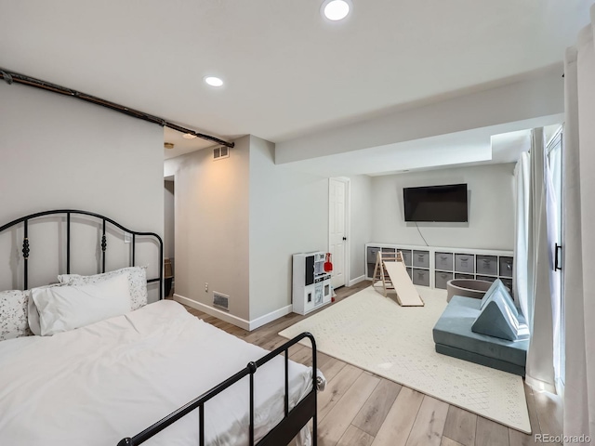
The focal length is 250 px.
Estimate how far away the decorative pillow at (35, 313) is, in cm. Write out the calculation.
Endpoints: (59, 283), (34, 334)
True size ≈ 39.1 cm
Apparent size = √((59 - 34)² + (334 - 283)²) = 57 px
Distance = focal length × true size / apparent size = 250 × 39.1 / 57 = 171.5 cm
